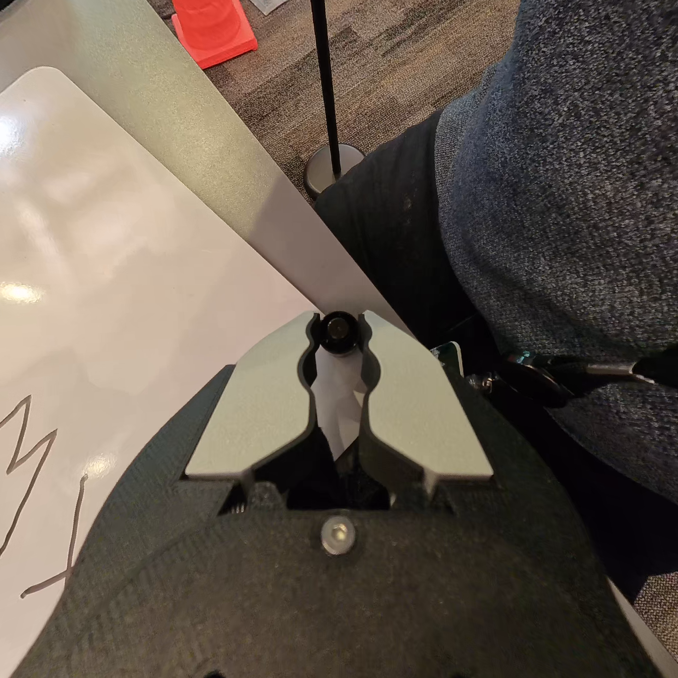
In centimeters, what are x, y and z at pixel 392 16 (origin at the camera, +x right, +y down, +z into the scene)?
(21.6, -129.2, 113.9)

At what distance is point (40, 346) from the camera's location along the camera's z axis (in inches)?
6.18

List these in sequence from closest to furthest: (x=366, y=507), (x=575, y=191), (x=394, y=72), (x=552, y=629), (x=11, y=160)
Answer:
(x=552, y=629)
(x=575, y=191)
(x=366, y=507)
(x=11, y=160)
(x=394, y=72)

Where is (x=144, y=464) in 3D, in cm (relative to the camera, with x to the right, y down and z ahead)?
(-4.4, 2.8, 6.4)

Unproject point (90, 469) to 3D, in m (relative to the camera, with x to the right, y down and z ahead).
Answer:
(-0.125, 0.065, 0.143)

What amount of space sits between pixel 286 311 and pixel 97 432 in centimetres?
11.5

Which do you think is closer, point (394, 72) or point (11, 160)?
point (11, 160)

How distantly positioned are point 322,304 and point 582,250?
0.111 meters

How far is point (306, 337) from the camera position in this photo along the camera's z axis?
0.350 ft

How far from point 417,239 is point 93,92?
254 millimetres

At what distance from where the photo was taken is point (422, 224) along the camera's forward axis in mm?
257

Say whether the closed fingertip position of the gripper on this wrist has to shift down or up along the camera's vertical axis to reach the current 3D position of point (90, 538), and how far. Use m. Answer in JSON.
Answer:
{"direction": "down", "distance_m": 0.047}

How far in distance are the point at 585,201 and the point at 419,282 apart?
0.155 meters

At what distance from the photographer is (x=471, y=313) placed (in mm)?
221

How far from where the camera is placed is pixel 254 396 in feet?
0.268

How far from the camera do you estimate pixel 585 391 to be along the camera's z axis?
11.6 centimetres

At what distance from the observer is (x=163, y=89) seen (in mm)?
182

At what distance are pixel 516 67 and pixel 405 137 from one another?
7.91 inches

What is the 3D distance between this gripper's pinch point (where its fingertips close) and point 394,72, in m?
1.400

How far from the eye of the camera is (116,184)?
17.2cm

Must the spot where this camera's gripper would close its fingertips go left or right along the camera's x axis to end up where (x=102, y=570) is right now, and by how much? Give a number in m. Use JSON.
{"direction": "left", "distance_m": 0.041}

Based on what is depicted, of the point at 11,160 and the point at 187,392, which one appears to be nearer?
the point at 187,392

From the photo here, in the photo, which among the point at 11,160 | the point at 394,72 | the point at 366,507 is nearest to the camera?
the point at 366,507

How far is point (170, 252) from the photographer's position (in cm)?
16.1

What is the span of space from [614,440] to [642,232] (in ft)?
0.330

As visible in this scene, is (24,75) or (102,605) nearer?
(102,605)

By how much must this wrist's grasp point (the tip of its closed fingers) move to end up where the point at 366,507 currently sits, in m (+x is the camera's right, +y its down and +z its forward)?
(0.012, 0.088, -0.012)
